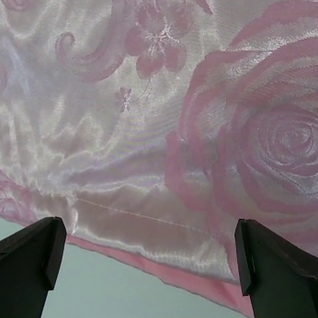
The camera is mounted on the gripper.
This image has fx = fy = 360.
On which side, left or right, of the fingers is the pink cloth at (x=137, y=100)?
Left.
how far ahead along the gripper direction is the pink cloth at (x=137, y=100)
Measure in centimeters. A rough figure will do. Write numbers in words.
Ten centimetres.
